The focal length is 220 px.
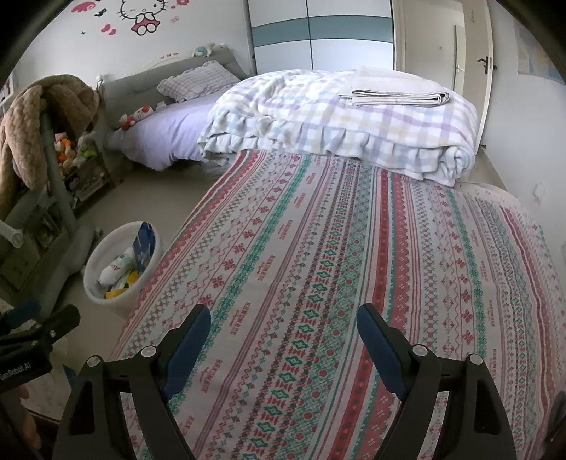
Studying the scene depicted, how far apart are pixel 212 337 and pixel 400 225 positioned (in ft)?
0.949

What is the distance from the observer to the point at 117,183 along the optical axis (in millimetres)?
1269

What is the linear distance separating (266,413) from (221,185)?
1.225 ft

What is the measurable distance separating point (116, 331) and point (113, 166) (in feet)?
4.534

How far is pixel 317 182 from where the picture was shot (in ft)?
1.230

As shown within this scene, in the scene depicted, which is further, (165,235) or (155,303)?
(165,235)

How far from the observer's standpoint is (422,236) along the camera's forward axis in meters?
0.271

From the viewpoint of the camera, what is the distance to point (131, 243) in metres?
0.383

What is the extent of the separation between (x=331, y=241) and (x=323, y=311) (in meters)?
0.101

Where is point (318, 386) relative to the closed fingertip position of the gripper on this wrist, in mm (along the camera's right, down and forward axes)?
(29, 86, 37)

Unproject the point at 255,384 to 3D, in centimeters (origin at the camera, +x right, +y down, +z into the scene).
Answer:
(-2.7, 12.3, 17.1)

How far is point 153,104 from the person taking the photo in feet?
3.593

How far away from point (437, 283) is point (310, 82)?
1.682 feet

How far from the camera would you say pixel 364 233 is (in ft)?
0.936

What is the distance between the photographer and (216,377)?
0.174 meters

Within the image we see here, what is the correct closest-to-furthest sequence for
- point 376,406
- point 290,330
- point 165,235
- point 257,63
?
point 376,406 → point 290,330 → point 165,235 → point 257,63

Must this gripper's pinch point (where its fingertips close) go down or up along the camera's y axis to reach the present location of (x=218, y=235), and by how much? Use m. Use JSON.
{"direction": "up", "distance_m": 0.055}

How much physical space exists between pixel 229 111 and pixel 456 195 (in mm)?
537

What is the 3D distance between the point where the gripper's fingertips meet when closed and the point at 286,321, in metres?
0.091

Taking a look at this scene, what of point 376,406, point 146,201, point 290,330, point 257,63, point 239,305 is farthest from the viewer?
point 257,63

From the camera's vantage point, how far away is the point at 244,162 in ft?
1.451

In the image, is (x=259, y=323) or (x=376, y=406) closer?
(x=376, y=406)

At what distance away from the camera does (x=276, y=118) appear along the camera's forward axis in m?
0.436

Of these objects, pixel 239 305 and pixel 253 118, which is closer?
pixel 239 305

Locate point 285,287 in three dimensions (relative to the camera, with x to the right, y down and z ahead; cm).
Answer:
(0.1, 4.3, 23.8)

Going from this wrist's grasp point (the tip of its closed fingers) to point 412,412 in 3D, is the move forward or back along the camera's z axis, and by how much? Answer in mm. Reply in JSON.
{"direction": "back", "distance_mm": 89}

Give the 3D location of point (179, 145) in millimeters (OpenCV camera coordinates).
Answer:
(-422, -412, 728)
